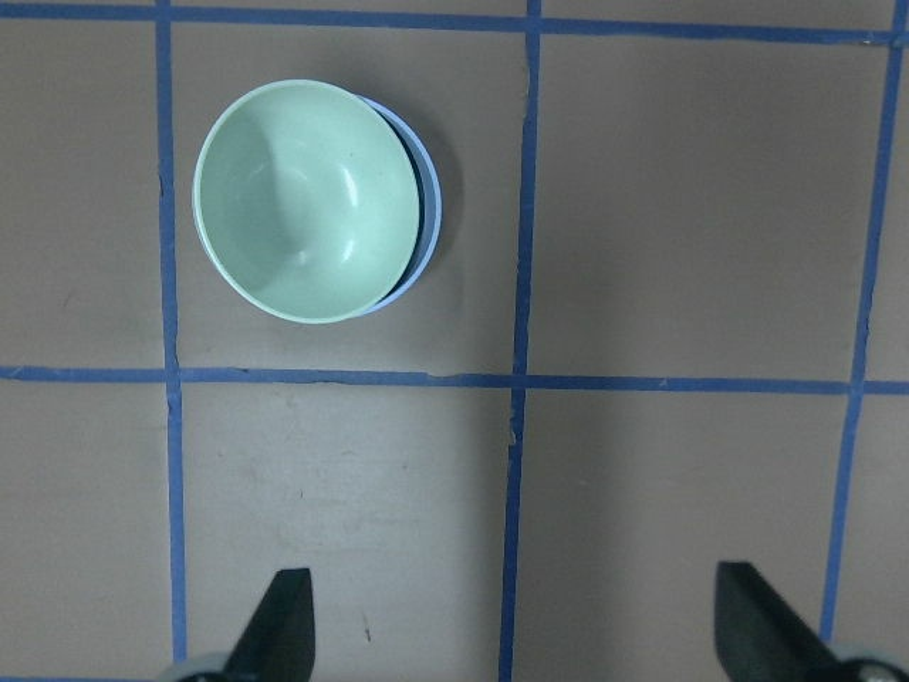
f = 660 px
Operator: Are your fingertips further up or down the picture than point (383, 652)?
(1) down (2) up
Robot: 2
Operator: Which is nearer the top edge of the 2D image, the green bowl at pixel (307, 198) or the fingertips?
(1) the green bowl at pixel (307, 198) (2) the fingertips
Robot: 1
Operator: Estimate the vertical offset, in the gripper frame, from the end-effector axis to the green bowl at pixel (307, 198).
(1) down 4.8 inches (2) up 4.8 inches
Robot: 2
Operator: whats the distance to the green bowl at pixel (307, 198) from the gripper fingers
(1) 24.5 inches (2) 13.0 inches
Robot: 2
